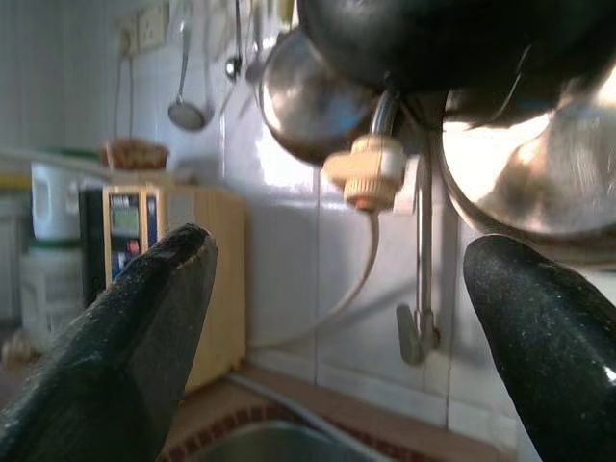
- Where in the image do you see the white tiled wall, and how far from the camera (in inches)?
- column 290, row 260, 23.3 inches
